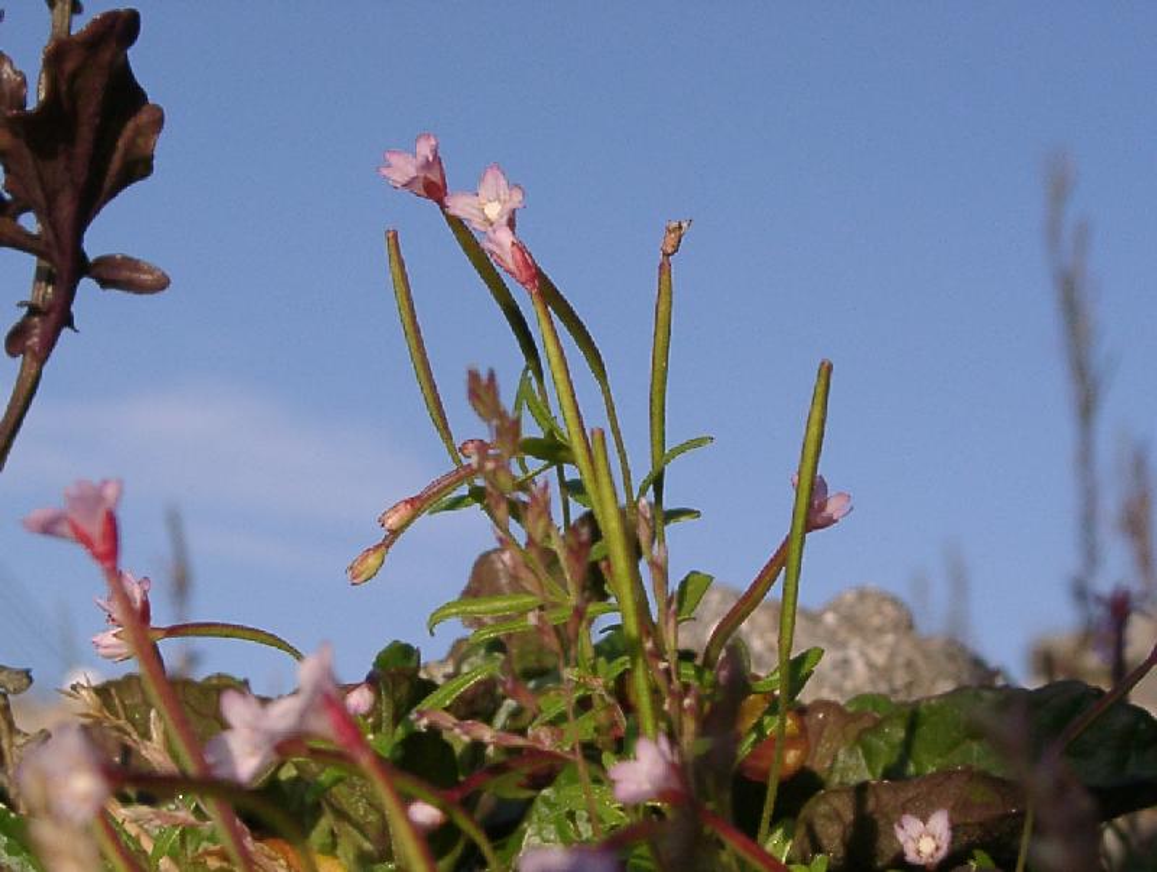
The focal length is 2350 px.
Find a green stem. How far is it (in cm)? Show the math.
Position in the image: (793, 573)
Edges: (762, 842), (823, 360)
Span in pixels = sqrt((823 - 762)**2 + (842 - 360)**2) = 486 px
Real span ~ 7.6 cm
Depth = focal length * real span / span in pixels = 2350 * 7.6 / 486 = 36.7 cm
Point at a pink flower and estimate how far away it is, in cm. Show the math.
Position in the image: (272, 720)
Edges: (211, 768), (333, 674)
Span in pixels = sqrt((333 - 211)**2 + (768 - 674)**2) = 154 px
Real span ~ 1.9 cm
Depth = focal length * real span / span in pixels = 2350 * 1.9 / 154 = 29.0 cm
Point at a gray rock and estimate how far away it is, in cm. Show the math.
Position in the image: (851, 647)
Edges: (686, 623), (998, 673)
Span in pixels = sqrt((998 - 686)**2 + (673 - 623)**2) = 316 px
Real span ~ 9.5 cm
Depth = focal length * real span / span in pixels = 2350 * 9.5 / 316 = 70.6 cm
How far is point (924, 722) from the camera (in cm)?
46.6
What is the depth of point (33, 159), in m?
0.45
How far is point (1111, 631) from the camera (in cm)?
47.1
